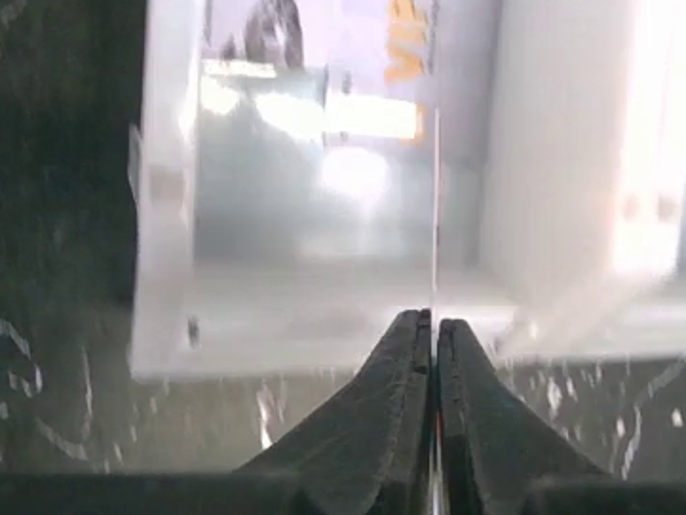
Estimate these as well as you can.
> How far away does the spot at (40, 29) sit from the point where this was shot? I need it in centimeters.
22.9 cm
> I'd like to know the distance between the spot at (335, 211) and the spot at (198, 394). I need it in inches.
2.8 in
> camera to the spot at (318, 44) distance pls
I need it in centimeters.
24.3 cm
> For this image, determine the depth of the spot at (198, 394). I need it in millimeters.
262 mm
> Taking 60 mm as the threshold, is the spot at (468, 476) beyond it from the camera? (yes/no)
yes
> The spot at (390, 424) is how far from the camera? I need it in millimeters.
95 mm
